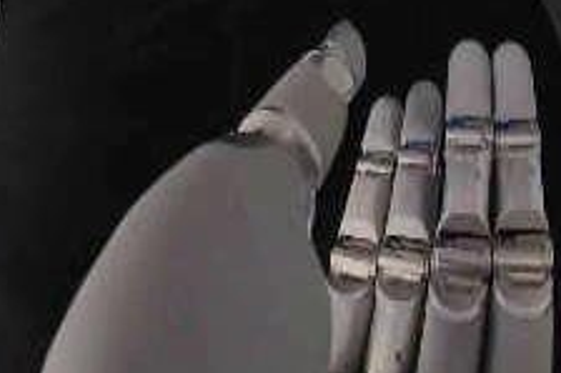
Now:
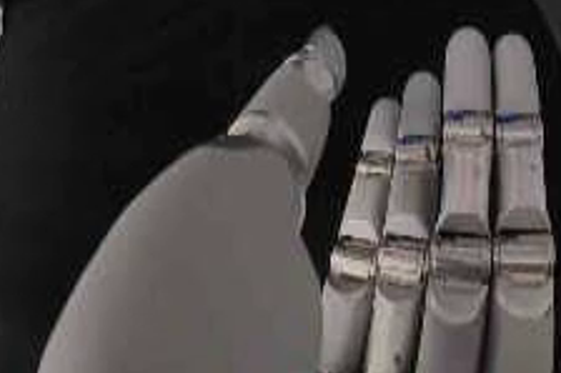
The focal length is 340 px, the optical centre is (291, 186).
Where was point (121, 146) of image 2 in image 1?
[117, 124]
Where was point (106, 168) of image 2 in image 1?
[102, 146]
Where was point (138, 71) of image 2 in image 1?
[136, 48]
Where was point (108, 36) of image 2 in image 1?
[106, 13]
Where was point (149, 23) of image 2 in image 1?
[146, 1]
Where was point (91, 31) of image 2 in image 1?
[89, 8]
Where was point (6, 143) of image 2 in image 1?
[3, 122]
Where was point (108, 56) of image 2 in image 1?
[106, 33]
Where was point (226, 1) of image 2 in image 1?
out of view
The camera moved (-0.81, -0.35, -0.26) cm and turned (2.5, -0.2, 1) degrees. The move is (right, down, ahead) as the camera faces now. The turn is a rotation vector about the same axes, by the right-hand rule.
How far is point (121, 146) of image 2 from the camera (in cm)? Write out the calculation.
Same point in image 1: (117, 124)
Lens distortion: too large to triangulate
Depth ≈ 86.8 cm
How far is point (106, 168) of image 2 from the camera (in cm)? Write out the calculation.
Same point in image 1: (102, 146)
Lens distortion: too large to triangulate
Depth ≈ 86.9 cm
